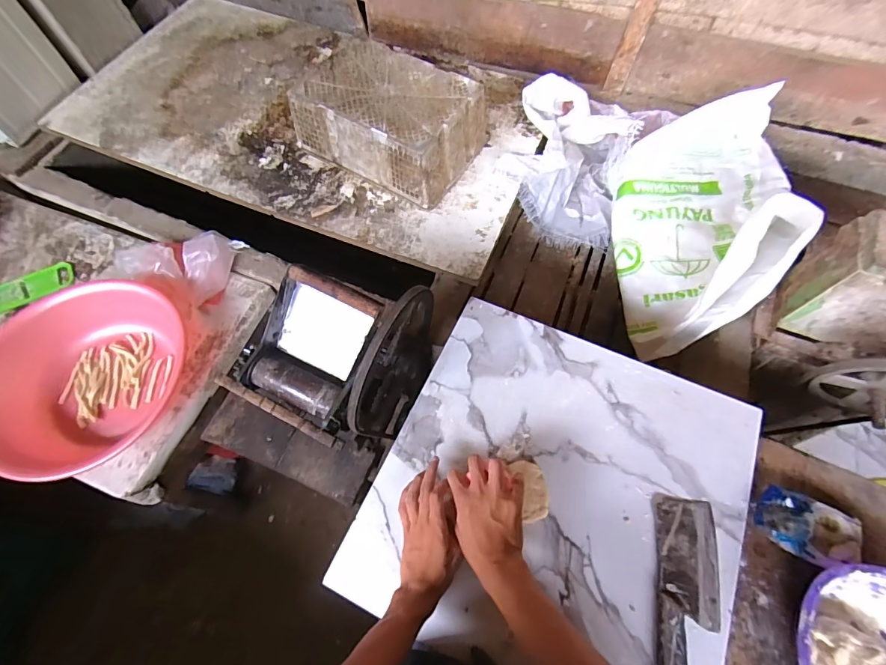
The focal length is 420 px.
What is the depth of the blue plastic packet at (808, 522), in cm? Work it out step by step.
Edges: (753, 505), (861, 552)
Actual span ~ 16.1 cm
Span in pixels = sqrt((861 - 753)**2 + (552 - 505)**2) = 118 px
Distance from the camera = focal length * actual span / span in pixels = 420 * 16.1 / 118 = 57.3 cm
